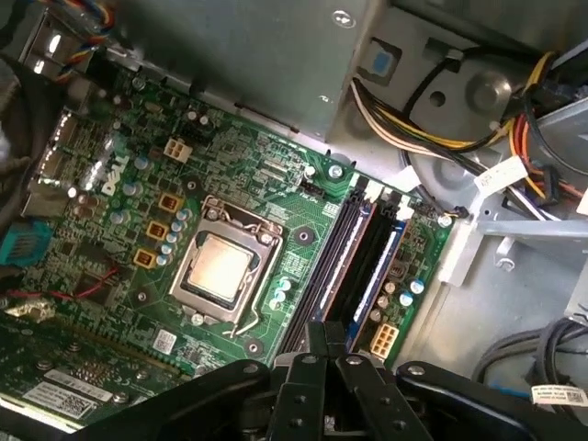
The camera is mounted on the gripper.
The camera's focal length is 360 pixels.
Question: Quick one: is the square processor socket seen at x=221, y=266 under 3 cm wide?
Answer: No.

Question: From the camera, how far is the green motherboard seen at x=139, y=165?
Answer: 21.4 cm.

